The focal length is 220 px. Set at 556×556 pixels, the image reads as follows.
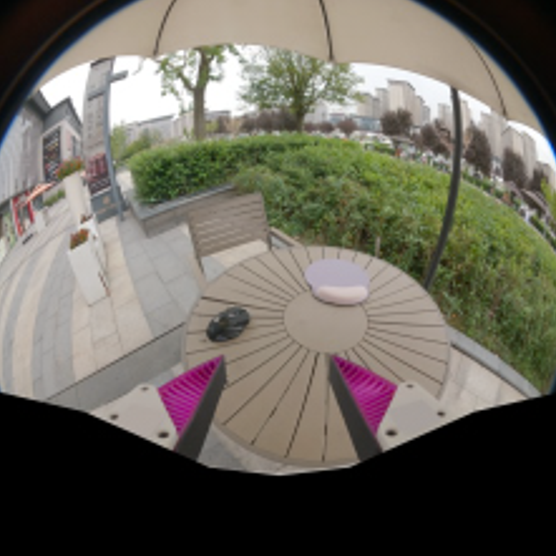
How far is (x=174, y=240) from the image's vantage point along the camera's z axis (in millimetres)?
2700

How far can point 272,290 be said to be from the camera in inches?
28.29

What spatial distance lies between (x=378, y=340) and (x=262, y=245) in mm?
2123

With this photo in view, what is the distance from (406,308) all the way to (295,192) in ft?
7.669

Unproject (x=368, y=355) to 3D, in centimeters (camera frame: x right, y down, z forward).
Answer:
(23.0, 19.9, 50.2)

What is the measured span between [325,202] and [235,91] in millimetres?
4860

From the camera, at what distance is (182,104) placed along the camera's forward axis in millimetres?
3708

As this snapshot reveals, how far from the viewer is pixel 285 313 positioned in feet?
2.086

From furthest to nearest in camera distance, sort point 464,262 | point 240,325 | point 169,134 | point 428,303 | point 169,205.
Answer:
point 169,134
point 169,205
point 464,262
point 428,303
point 240,325

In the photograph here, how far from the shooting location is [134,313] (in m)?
1.666

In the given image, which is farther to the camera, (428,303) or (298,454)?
(428,303)

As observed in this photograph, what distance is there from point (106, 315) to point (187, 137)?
4.828 meters

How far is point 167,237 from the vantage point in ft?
9.126

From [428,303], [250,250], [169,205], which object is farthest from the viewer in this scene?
[169,205]

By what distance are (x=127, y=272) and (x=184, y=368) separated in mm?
2287

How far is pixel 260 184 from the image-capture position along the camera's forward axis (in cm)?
268.9

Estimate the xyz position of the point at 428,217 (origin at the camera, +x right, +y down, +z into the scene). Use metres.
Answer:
(1.275, -0.508, 1.485)

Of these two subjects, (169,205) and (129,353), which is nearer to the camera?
(129,353)

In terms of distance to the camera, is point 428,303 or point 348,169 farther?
point 348,169

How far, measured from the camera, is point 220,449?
886 millimetres

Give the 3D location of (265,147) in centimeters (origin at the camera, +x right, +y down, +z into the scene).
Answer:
(-24.0, -245.7, 361.6)

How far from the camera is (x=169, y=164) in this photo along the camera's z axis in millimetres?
2745

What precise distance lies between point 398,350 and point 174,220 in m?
3.254
